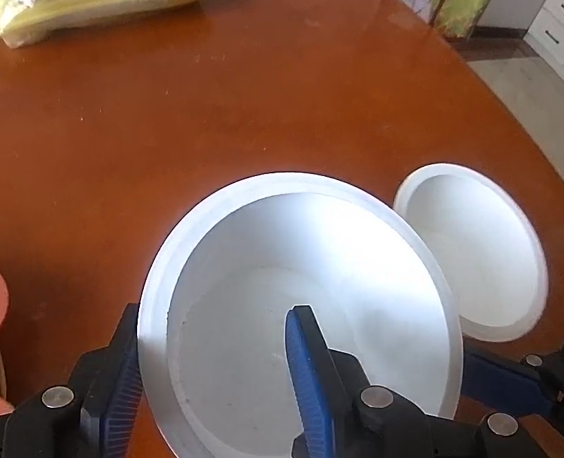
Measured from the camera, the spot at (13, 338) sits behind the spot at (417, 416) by 0.100 m.
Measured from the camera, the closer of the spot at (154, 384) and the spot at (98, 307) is the spot at (154, 384).
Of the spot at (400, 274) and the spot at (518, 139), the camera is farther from the spot at (518, 139).
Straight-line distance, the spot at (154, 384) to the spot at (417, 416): 0.063 m.
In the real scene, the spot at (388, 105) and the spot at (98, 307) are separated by 0.279 m, point to point.
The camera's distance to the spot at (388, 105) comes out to 0.349 m.
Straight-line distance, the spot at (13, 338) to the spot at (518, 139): 0.457 m.
